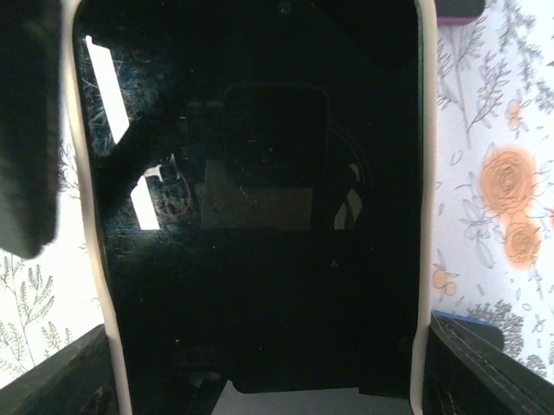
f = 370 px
- distance from camera to the surface at (3, 330) (millimeters): 158
- camera range to the surface at (366, 306) (millimeters): 97
- depth reading for the surface at (142, 86) (millimeters): 78
